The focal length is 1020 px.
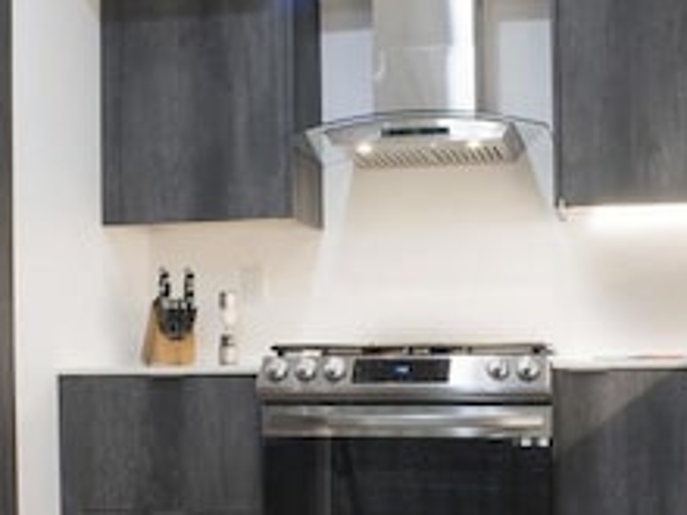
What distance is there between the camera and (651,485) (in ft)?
8.86

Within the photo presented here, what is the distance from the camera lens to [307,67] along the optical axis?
3511 mm

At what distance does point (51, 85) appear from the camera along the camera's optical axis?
3122mm

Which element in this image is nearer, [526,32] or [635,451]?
[635,451]

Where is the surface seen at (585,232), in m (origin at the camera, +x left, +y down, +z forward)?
(-0.80, -0.08, 3.35)

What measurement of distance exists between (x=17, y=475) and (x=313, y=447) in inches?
31.6

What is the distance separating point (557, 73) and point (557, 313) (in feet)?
2.53

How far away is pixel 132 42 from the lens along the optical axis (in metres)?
3.43

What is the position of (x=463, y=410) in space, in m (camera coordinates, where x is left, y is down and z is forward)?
(-0.33, 0.42, 2.77)

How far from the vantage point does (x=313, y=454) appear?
9.35 feet

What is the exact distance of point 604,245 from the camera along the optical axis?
10.9 ft

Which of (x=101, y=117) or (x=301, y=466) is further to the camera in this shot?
(x=101, y=117)

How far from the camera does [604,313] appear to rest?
3311 millimetres

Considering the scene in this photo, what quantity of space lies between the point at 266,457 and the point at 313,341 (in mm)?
705

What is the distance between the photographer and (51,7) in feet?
10.4

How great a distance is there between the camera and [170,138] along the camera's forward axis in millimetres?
3380

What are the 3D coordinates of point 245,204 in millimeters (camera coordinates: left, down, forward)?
(306, -160, 3303)

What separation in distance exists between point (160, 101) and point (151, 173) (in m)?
0.23

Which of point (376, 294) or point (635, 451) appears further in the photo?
point (376, 294)

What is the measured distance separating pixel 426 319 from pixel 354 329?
0.25 meters

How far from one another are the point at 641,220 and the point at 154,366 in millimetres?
1631
